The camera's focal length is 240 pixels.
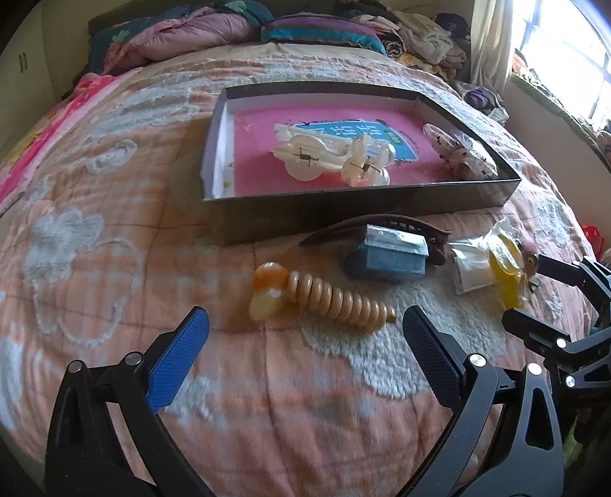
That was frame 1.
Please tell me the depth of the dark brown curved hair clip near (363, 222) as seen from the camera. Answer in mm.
134 mm
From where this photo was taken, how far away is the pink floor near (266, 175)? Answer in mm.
191 mm
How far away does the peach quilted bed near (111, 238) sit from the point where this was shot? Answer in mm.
143 mm
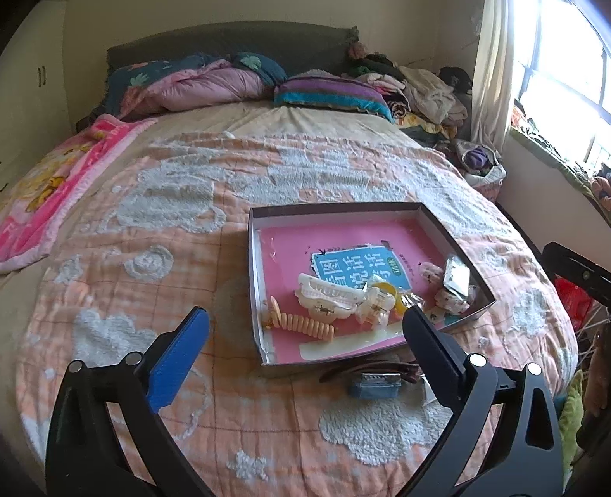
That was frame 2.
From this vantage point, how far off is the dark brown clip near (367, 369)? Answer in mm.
195 mm
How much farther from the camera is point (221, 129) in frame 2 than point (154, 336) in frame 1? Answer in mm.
601 mm
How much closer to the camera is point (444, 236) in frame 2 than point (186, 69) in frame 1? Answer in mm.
84 mm
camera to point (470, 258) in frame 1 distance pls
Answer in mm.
144 mm
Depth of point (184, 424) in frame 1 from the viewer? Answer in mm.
88 mm
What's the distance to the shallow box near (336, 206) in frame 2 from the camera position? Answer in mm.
365 mm
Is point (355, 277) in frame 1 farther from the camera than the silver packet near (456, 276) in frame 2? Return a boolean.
false
